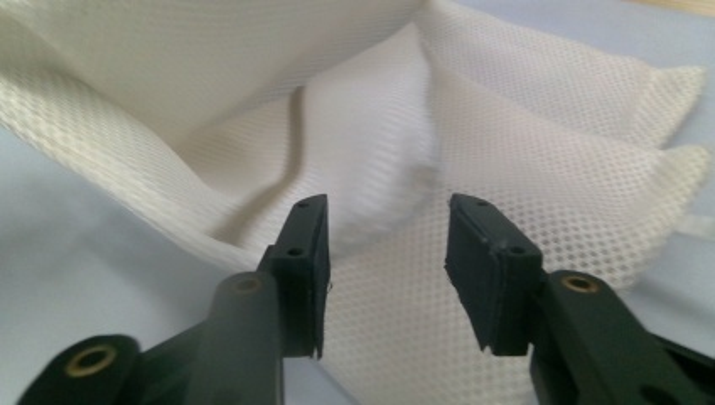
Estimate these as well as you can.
**whether pixel (645, 53) is farther from the viewer than pixel (607, 275)
True or false?**
true

**Any idea how far pixel (645, 53) is from pixel (427, 75)?**
15.0 centimetres

**Tell me how far into the scene pixel (356, 302) sits, measured from the camera.**
17.7 centimetres

**For this image, determine the depth of pixel (316, 144).**
22.1 centimetres

**Straight-line distance, pixel (316, 144) to pixel (594, 43)?**
21.5 centimetres

